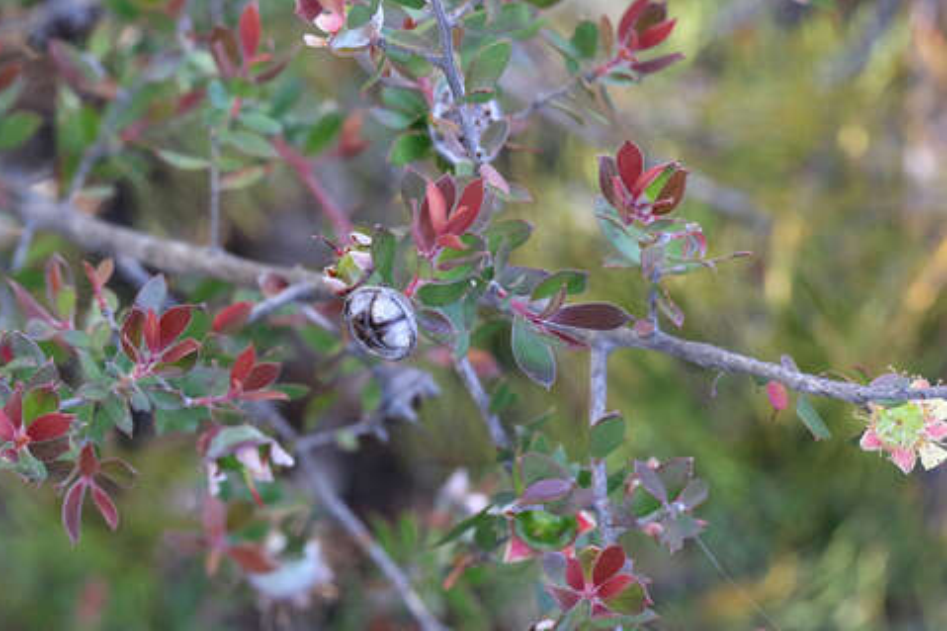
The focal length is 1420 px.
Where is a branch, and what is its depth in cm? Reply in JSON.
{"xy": [592, 420], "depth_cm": 17.8}
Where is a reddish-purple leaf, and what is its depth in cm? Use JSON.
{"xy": [592, 317], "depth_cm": 17.3}
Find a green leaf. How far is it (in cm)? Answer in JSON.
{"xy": [532, 353], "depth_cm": 17.3}
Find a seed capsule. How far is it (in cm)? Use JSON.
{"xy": [382, 321], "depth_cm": 16.3}
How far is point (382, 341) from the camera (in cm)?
16.4
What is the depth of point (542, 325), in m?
0.18
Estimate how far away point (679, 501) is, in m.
0.18
